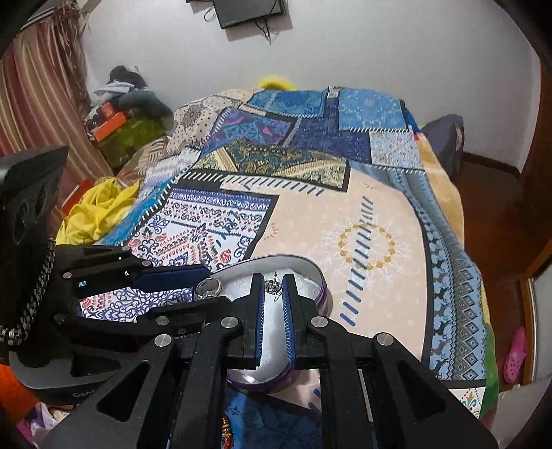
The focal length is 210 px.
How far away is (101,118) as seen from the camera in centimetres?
105.3

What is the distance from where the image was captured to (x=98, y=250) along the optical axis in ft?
0.411

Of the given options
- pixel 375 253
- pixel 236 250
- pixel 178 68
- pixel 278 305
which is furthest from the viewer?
pixel 178 68

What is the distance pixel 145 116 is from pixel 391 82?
1.782 metres

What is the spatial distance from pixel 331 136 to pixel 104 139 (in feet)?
5.375

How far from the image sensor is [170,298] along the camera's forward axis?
194 mm

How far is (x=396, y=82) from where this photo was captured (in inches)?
34.54

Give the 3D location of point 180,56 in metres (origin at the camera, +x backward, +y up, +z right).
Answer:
(-1.058, 1.230, -0.628)

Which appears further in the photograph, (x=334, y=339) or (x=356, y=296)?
(x=356, y=296)

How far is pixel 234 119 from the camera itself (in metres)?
0.529

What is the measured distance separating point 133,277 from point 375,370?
0.147 m

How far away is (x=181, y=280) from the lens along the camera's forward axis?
142 millimetres

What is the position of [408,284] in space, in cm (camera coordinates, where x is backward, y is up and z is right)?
(-14.3, -4.6, 11.5)

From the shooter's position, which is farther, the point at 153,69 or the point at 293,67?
the point at 153,69

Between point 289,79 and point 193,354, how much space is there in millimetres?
1432

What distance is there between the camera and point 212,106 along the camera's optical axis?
1.804 ft

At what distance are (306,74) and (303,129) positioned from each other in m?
0.843

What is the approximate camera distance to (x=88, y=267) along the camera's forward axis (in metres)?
0.106

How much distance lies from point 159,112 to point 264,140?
146.0cm

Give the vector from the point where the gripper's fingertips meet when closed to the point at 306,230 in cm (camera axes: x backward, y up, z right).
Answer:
(-8.4, 3.5, 3.7)

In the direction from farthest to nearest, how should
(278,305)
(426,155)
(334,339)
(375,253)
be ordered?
(426,155) > (375,253) > (278,305) > (334,339)

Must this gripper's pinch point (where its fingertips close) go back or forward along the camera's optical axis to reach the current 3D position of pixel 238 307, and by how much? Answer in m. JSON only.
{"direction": "back", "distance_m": 0.038}

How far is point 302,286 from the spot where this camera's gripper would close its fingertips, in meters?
0.036

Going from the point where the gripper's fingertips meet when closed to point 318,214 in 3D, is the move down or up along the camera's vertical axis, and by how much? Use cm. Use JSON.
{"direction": "up", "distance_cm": 5.1}

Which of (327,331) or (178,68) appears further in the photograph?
(178,68)

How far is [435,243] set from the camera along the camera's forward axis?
16.7cm

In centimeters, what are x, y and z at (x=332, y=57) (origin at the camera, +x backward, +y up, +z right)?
(-90.7, 99.2, 36.9)
